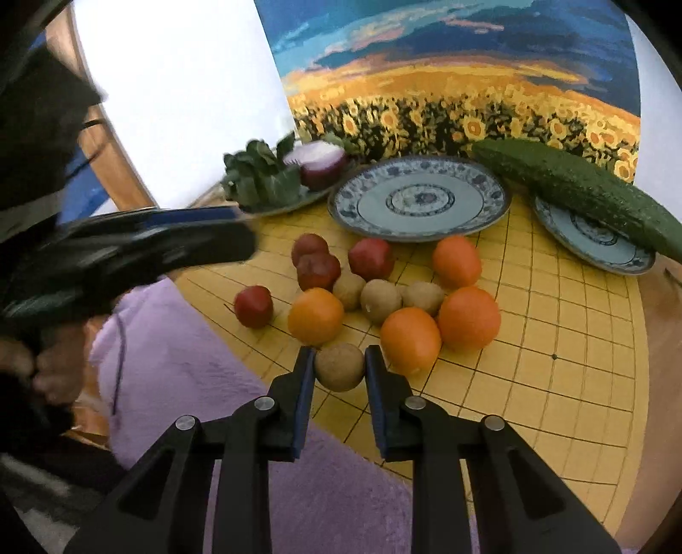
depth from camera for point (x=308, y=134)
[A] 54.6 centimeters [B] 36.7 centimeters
B
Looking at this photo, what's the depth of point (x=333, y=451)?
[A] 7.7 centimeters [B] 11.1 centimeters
B
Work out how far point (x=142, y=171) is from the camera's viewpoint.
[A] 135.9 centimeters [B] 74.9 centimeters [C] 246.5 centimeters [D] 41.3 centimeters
D
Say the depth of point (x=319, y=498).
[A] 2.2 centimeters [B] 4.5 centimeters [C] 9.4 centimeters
C
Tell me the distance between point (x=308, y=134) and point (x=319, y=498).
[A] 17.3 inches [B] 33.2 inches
A
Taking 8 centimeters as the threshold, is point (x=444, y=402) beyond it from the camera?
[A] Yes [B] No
A
